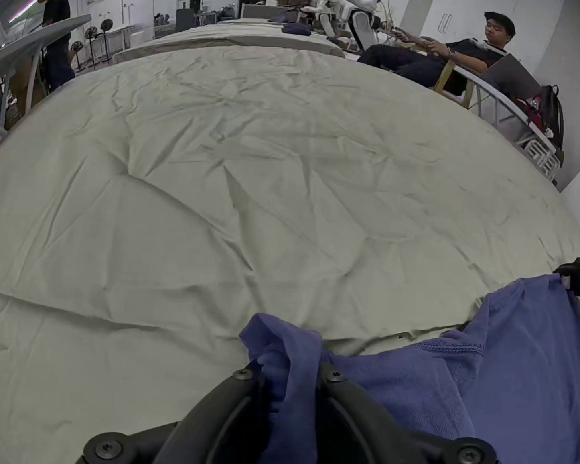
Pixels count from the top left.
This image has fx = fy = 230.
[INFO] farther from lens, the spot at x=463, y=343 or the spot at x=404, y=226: The spot at x=404, y=226
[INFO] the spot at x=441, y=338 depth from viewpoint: 11cm
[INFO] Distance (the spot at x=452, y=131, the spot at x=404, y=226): 36cm
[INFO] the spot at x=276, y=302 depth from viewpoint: 11cm
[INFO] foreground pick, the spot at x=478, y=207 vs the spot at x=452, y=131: The spot at x=478, y=207
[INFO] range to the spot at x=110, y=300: 10cm
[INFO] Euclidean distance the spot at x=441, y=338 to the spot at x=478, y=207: 19cm
